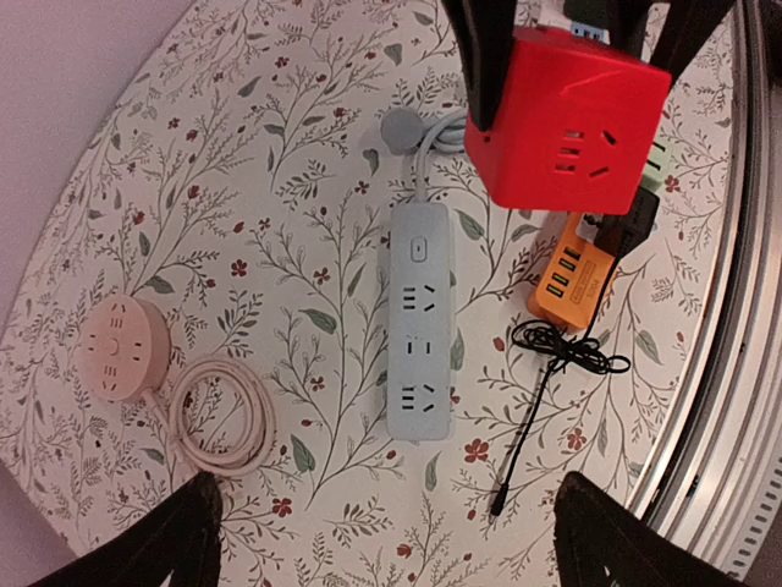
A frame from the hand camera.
### If the frame were rotated by one half-turn, where would the strip located at [419, 321] sit relative to the cube located at [568, 116], left or right?
A. left
B. right
B

### If this photo were printed on thin paper and viewed from the front, which side would the cube located at [568, 116] be on, right or left?
A. right
B. left
A

### With two side-by-side cameras at this spot, which would have the bigger pixel offset between views: the strip located at [419, 321] or the cube located at [568, 116]?
A. the strip
B. the cube
B

### A caption banner slides in from one edge of the photo. From which edge, top or bottom, must it come to cover the cube located at [568, 116] before the strip located at [419, 321]?
A. bottom
B. top
B

### In top-left-origin pixel coordinates, is the y of the strip located at [419, 321] minus the y of the cube located at [568, 116] positive or negative?
A. negative
B. positive
B

